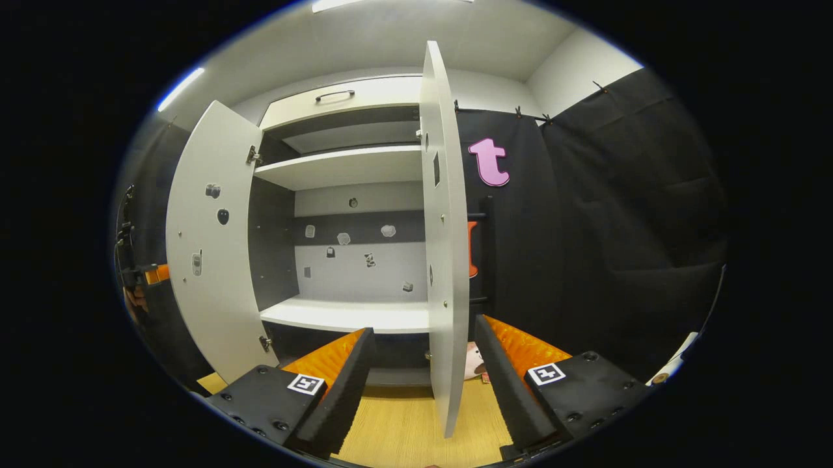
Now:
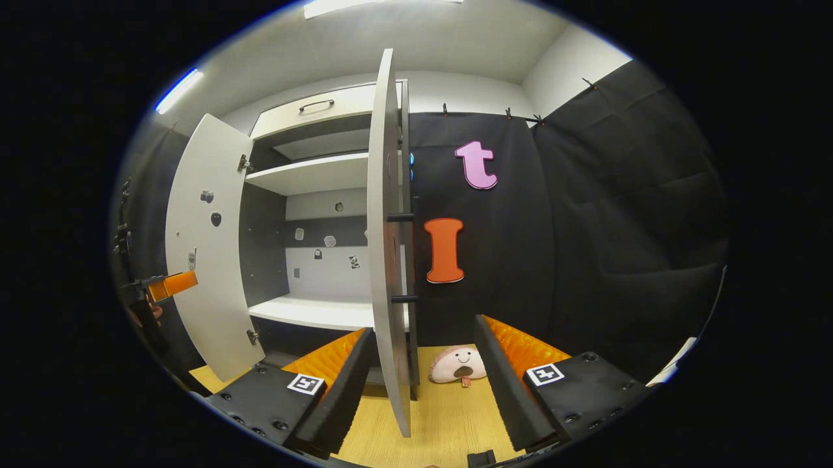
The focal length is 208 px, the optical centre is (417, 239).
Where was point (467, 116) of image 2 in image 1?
[478, 113]
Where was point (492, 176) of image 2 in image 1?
[504, 173]
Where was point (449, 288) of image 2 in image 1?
hidden
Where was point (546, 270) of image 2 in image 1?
[555, 267]
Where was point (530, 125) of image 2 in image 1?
[539, 123]
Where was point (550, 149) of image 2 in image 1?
[558, 148]
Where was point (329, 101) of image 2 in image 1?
[349, 92]
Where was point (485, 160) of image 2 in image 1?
[498, 157]
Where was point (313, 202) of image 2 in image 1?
[324, 198]
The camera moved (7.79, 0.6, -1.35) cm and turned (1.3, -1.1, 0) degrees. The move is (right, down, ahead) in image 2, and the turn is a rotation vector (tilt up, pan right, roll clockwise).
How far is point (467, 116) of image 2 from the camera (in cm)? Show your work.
Match in image 1: (478, 113)
Lens distortion: too large to triangulate
Depth by eye ≈ 95.5 cm
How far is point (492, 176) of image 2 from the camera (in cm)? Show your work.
Match in image 1: (504, 173)
Lens distortion: too large to triangulate
Depth by eye ≈ 90.9 cm
